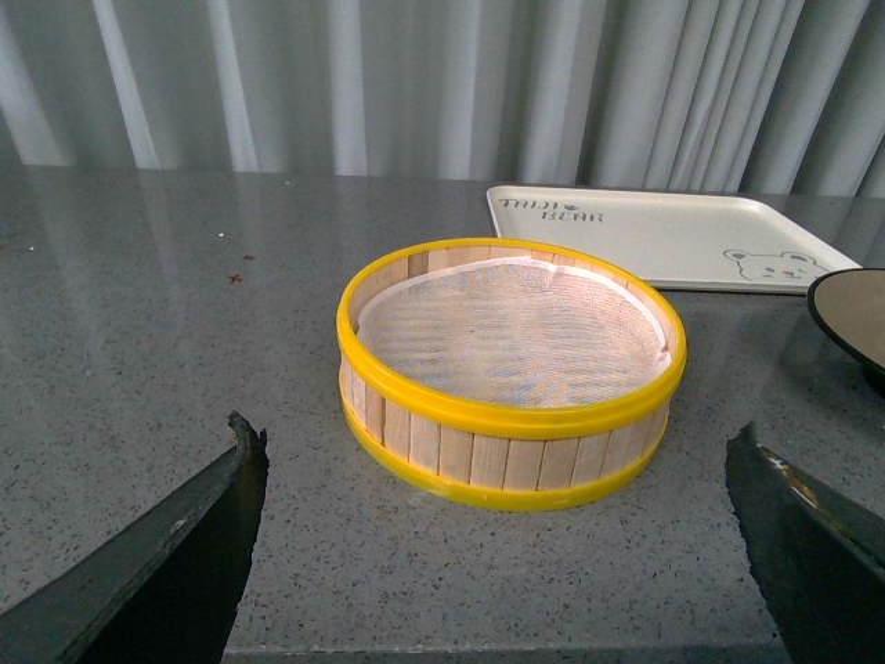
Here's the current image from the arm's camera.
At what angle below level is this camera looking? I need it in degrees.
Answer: 31°.
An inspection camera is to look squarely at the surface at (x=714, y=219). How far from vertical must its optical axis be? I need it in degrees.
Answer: 1°.
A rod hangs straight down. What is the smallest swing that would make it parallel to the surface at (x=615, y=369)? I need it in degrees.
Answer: 85°.
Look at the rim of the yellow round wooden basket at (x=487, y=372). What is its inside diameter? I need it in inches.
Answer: 8.3 in.
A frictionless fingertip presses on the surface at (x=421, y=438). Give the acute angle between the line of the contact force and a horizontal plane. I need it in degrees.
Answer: 1°.
